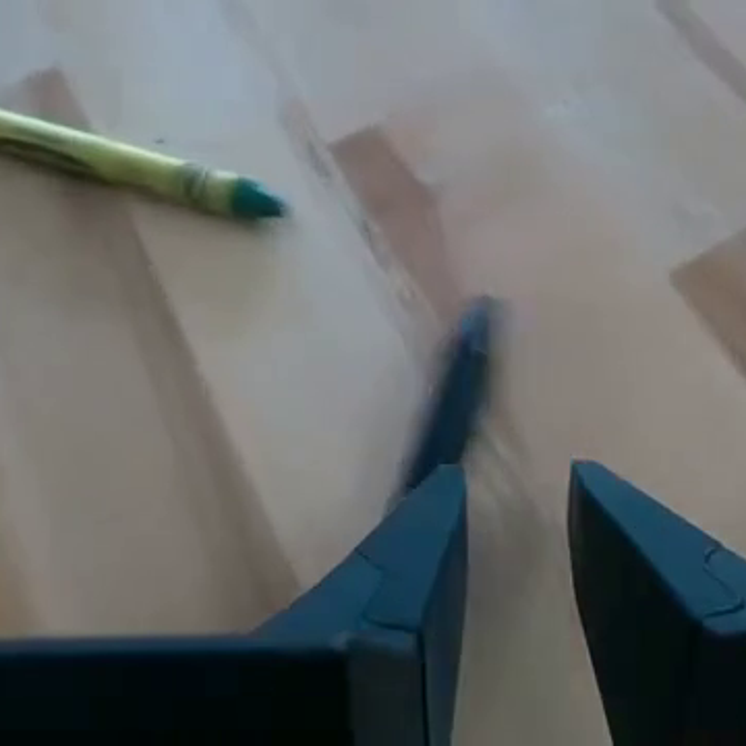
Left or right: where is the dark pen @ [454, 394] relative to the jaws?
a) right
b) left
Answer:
b
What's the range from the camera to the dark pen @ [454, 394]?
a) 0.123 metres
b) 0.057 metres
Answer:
a
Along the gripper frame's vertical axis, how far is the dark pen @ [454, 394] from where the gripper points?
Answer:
0.009 metres up
